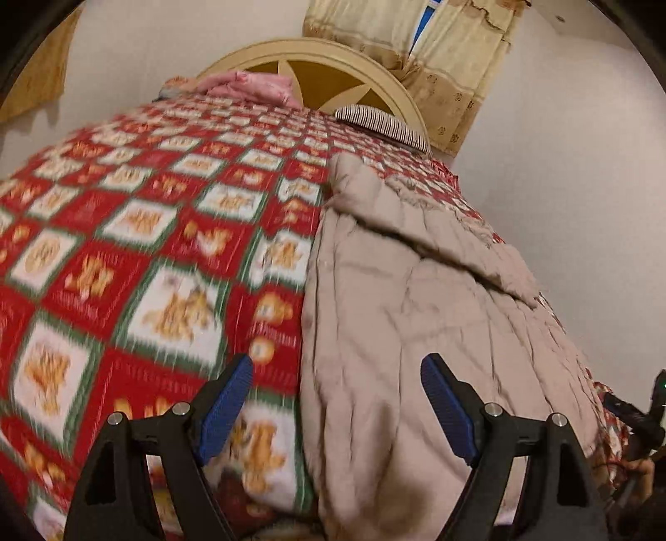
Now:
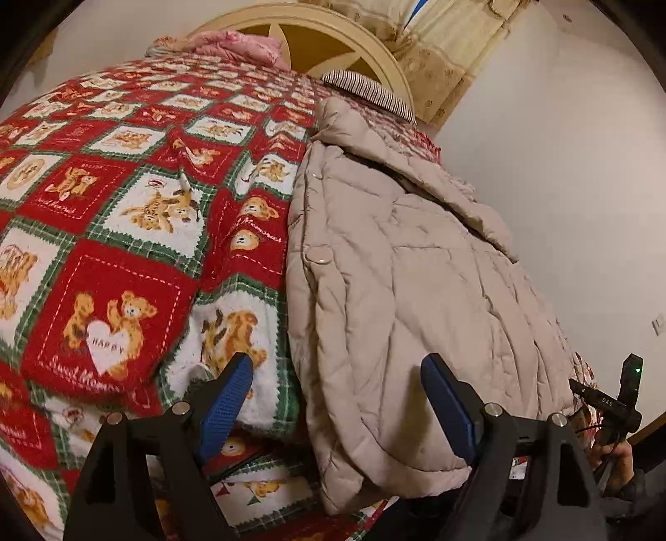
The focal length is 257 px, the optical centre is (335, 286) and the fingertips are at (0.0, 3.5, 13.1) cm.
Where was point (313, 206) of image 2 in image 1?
[323, 311]
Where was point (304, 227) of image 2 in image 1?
[315, 338]
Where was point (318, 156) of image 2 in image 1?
[330, 235]
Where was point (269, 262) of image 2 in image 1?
[285, 372]
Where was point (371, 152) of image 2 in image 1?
[383, 221]
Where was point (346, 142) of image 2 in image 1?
[358, 211]
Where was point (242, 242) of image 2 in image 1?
[259, 352]
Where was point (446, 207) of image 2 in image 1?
[462, 268]
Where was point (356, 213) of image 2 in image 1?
[367, 309]
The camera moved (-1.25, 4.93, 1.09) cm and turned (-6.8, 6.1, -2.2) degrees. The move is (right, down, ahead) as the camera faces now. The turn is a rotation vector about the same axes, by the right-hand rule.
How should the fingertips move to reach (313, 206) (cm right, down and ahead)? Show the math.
Same point in image 1: (323, 311)
Lens distortion: small
With the camera's turn undone = (323, 311) rotated by (6.8, -6.1, 2.2) degrees = (295, 279)
Parallax in y = 279 - 206 = 73 px
Pixels from centre = 279 - 286 = -7 px
Depth = (focal length * move down - pixels from centre * move ahead) / parallax = (257 * 4.93 - (-7) * 1.09) / 73 = (1267.01 - (-7.63)) / 73 = 1274.64 / 73 = 17.5 cm
Right of the camera: about -1.6 cm
Down from the camera: about -5.7 cm
Offset = (right, down, depth) - fingertips = (-1.6, -5.7, 17.5) - (0.0, 3.5, 13.1) = (-1.6, -9.2, 4.4) cm
Between the fingers? no
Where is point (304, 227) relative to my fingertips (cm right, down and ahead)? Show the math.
Same point in image 1: (315, 338)
Lens distortion: small
With the camera's turn undone = (315, 338) rotated by (6.8, -6.1, 2.2) degrees = (286, 306)
Parallax in y = 306 - 227 = 79 px
Pixels from centre = 306 - 286 = 20 px
Depth = (focal length * move down - pixels from centre * move ahead) / parallax = (257 * 4.93 - 20 * 1.09) / 79 = (1267.01 - 21.8) / 79 = 1245.21 / 79 = 15.8 cm
Right of the camera = (x - centre x) * depth / focal length = (304 - 335) * 15.8 / 257 = -1.9 cm
Down from the camera = (y - centre y) * depth / focal length = (227 - 286) * 15.8 / 257 = -3.6 cm
Offset = (right, down, depth) - fingertips = (-1.9, -3.6, 15.8) - (0.0, 3.5, 13.1) = (-1.9, -7.1, 2.7) cm
Between the fingers? no
